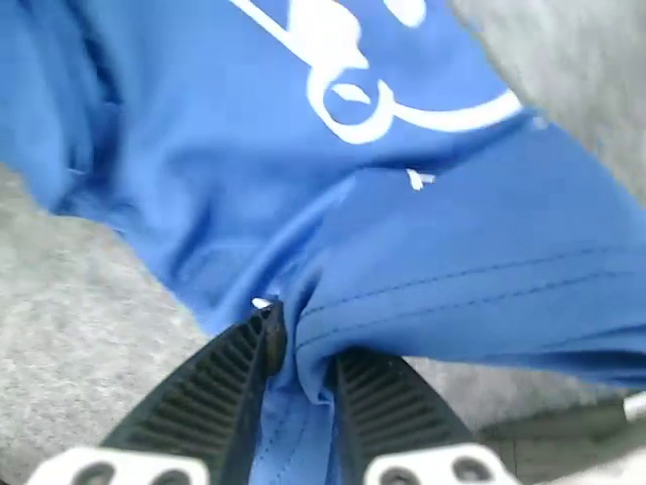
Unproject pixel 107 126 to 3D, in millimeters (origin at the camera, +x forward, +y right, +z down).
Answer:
(160, -79, -41)

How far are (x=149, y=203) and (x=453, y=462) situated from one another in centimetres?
13.4

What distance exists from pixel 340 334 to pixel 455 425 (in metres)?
0.035

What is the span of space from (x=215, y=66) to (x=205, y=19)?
0.047 feet

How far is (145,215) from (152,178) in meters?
0.014

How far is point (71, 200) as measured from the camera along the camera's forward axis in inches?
6.42

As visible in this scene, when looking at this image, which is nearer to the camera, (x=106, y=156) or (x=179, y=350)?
(x=106, y=156)

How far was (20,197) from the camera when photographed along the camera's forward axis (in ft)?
0.586

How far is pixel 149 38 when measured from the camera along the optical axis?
0.151m

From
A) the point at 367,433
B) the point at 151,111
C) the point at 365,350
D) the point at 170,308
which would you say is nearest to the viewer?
the point at 367,433

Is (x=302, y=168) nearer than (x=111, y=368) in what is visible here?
Yes

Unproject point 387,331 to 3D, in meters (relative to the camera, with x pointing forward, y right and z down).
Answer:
(0.110, 0.013, 0.021)

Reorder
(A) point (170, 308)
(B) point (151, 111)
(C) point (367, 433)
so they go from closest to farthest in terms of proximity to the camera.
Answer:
1. (C) point (367, 433)
2. (B) point (151, 111)
3. (A) point (170, 308)

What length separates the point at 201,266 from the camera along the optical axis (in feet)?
0.574

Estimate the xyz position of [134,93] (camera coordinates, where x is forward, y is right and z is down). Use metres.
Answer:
(0.157, -0.068, -0.051)

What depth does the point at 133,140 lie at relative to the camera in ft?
0.530

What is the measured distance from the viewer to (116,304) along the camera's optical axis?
0.648 ft

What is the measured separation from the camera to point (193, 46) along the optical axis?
0.502ft

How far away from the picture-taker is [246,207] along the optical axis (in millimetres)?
169

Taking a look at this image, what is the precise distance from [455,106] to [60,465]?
149mm

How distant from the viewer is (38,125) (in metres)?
0.152

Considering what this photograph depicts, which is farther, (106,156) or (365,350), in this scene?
(106,156)

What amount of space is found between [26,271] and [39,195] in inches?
1.81
